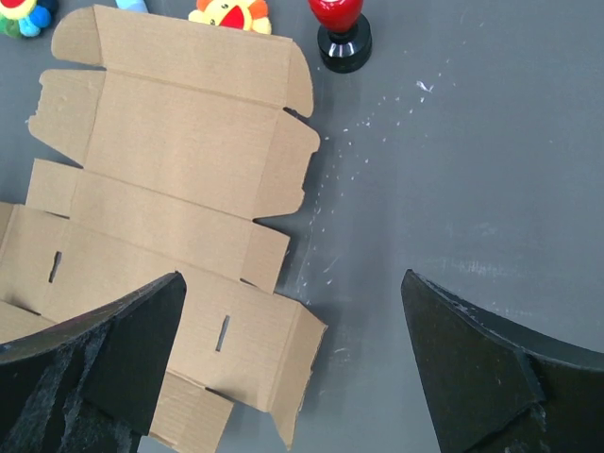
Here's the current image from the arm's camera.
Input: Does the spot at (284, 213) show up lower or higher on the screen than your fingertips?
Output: The spot at (284, 213) is higher in the picture.
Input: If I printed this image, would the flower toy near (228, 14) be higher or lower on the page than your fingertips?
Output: The flower toy near (228, 14) is higher in the image.
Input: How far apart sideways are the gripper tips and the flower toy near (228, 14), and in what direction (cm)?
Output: Around 5.5 cm left.
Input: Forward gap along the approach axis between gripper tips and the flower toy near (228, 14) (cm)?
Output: Something like 24.5 cm.
